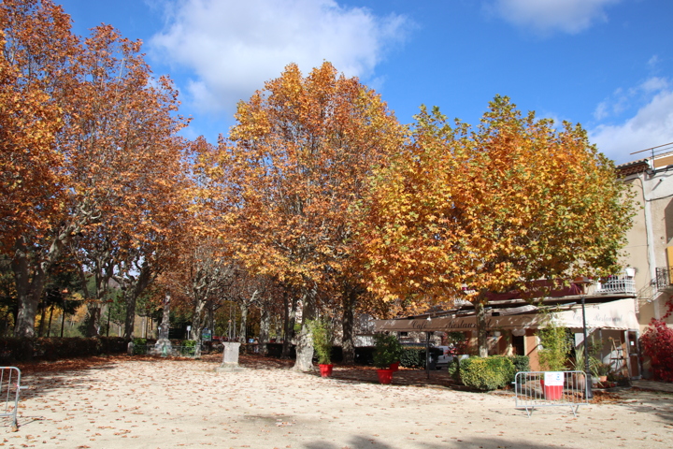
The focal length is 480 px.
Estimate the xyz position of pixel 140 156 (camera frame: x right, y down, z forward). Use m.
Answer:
(-9.30, -3.22, 22.95)

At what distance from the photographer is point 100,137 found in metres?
22.5

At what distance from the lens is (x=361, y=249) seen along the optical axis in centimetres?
1873

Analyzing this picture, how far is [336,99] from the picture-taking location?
22688mm

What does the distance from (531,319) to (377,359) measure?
236 inches

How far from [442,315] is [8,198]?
1763cm

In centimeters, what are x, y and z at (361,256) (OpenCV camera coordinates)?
(91, 118, 1773)

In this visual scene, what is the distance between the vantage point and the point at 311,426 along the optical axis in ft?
31.4

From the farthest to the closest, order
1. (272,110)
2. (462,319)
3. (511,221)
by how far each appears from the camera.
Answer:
(272,110) → (462,319) → (511,221)

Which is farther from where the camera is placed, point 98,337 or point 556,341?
point 98,337

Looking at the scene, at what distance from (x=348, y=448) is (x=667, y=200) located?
20.9 m

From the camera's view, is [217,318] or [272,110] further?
[217,318]

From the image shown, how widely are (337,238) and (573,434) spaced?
46.8ft

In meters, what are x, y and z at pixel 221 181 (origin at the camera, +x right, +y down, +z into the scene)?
(-5.40, -2.03, 22.62)

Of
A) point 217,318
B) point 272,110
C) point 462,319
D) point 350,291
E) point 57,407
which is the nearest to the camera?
point 57,407

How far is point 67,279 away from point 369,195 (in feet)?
90.3

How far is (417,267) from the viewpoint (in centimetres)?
1554

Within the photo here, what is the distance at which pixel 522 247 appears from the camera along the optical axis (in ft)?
49.7

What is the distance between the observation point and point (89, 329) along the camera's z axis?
3062cm

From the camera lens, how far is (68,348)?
83.5 feet

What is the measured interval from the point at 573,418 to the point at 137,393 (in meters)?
11.4

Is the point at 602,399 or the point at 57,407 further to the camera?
the point at 602,399

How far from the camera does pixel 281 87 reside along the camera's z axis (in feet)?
74.5
